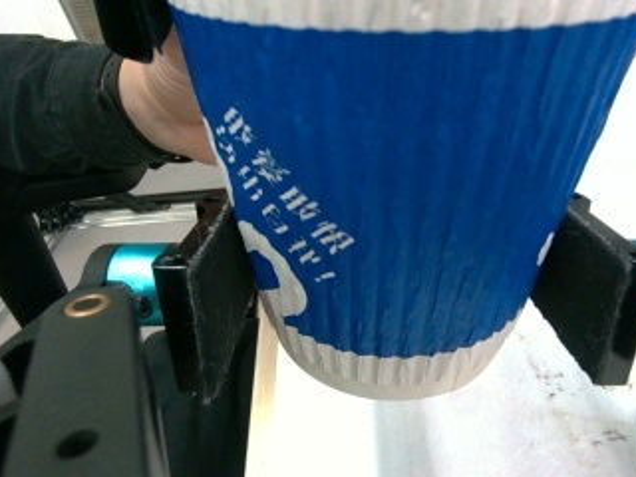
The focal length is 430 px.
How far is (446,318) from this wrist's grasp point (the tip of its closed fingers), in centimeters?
3.3

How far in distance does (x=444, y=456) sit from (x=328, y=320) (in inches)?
5.96

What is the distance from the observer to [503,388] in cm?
21.6

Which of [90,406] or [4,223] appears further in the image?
[4,223]

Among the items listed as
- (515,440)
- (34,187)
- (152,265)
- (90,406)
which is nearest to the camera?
(90,406)

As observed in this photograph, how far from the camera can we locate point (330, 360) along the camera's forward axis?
9.1 centimetres

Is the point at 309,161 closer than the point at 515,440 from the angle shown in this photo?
Yes

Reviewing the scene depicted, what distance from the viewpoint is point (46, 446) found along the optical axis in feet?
0.162

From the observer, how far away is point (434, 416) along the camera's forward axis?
0.211 meters

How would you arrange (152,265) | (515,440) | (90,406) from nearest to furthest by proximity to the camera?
(90,406) < (152,265) < (515,440)

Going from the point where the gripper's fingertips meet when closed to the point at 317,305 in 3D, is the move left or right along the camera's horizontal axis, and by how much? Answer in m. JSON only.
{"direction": "left", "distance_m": 0.018}

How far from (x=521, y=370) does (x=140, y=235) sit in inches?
64.71

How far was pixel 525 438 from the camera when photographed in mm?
195

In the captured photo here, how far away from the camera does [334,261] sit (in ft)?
0.244

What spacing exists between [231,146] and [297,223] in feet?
0.053

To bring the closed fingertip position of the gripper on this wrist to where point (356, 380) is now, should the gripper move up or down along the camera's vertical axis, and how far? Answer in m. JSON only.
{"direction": "down", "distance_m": 0.024}

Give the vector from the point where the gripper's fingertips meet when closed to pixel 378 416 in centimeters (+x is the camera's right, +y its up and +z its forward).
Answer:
(1.3, -8.4, 10.5)

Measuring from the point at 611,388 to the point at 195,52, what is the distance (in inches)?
9.48

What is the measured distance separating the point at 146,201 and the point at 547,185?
6.125 feet

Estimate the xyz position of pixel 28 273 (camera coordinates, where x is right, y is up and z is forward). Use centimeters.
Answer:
(-26.3, -3.2, 41.6)

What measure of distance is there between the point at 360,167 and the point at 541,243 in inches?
1.56

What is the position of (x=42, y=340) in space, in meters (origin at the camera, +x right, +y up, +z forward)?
(-0.039, -0.014, 0.064)

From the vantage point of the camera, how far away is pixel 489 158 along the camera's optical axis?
0.060m

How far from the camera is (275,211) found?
0.240ft

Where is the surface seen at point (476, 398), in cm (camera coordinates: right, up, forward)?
(8.1, -8.2, 21.4)

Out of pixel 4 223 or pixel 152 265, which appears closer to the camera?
pixel 152 265

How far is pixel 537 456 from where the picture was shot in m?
0.188
